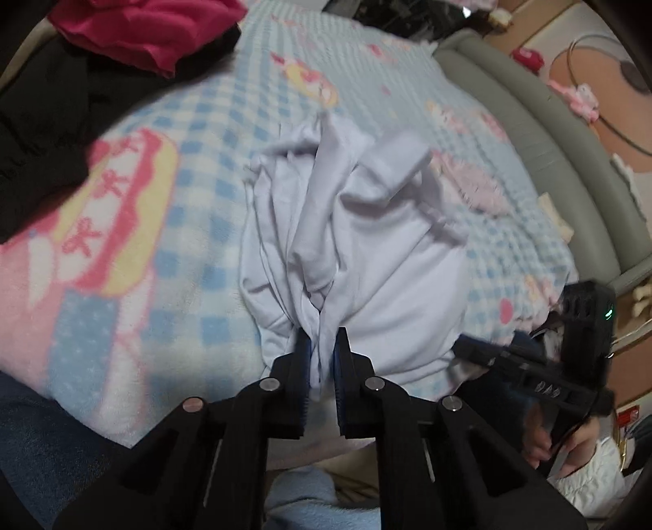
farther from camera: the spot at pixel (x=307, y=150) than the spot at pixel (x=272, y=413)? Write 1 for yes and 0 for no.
1
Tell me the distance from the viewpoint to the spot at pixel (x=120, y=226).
9.5 cm
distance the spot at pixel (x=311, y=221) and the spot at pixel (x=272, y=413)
8.5 cm
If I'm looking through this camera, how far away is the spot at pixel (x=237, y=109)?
18.0 cm
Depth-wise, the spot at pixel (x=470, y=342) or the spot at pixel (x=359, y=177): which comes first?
the spot at pixel (x=359, y=177)
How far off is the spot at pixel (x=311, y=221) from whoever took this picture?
11.9 cm
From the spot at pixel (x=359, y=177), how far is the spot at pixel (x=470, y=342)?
16.1 cm
